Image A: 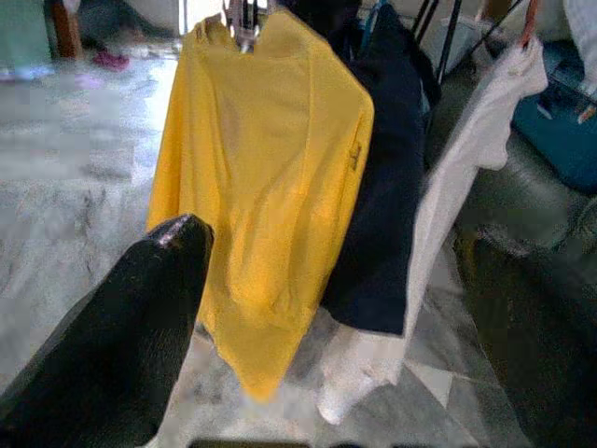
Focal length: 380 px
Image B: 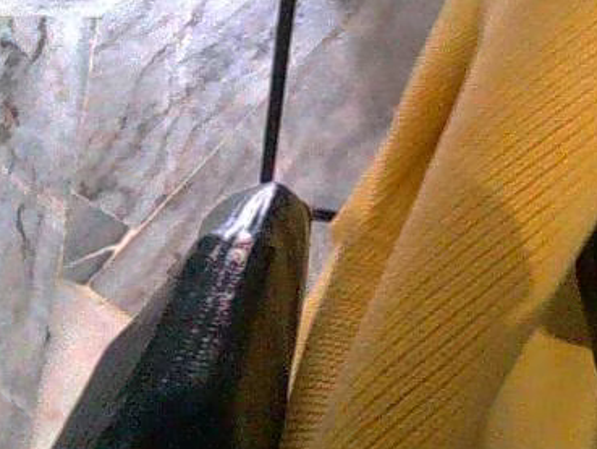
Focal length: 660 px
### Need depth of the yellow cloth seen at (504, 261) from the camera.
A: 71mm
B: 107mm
A

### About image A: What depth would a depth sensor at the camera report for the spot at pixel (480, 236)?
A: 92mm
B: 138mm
A

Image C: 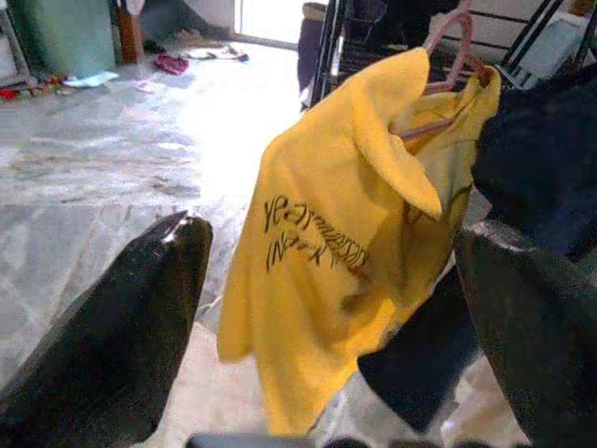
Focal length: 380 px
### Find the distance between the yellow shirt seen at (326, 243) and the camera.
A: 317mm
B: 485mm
A

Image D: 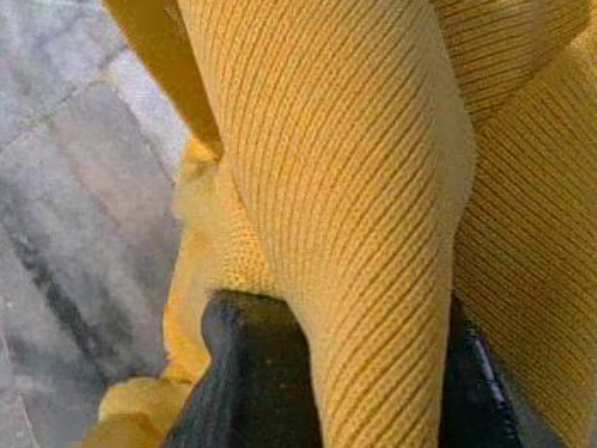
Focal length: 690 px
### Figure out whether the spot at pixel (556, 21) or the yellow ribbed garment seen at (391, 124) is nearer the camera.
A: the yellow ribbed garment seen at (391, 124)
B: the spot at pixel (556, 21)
A

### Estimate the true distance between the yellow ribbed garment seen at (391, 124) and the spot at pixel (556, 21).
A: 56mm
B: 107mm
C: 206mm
A

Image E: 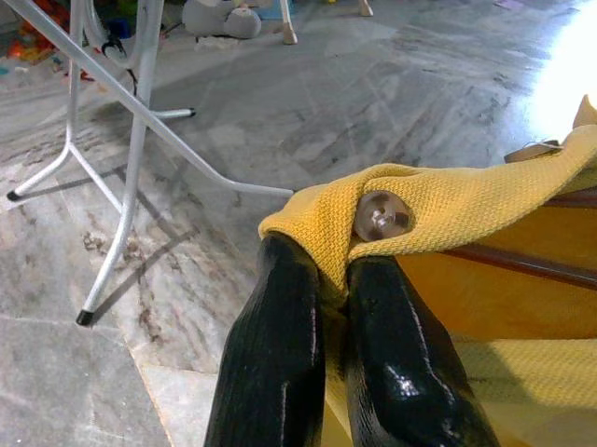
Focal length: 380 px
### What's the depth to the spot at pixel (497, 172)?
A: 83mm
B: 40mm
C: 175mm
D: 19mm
A

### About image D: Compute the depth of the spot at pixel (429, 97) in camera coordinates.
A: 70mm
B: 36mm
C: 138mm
A

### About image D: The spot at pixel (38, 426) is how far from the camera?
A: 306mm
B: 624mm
B

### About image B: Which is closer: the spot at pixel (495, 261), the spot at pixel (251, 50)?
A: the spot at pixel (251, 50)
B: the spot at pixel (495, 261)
B

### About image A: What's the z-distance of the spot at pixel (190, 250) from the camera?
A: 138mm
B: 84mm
B

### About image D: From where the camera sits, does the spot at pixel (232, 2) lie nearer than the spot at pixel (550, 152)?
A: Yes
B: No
A

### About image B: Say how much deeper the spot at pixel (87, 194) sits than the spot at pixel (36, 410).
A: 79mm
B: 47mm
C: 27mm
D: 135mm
D

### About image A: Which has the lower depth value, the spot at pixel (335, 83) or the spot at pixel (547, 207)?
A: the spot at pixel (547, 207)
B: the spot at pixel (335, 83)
B

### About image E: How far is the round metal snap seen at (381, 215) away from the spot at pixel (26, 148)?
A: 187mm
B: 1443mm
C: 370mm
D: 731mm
B

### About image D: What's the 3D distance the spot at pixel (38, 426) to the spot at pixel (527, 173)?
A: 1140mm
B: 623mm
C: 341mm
B

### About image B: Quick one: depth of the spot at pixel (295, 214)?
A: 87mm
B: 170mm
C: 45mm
A

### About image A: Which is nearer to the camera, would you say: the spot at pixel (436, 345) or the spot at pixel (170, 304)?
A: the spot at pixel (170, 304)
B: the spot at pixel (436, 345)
A

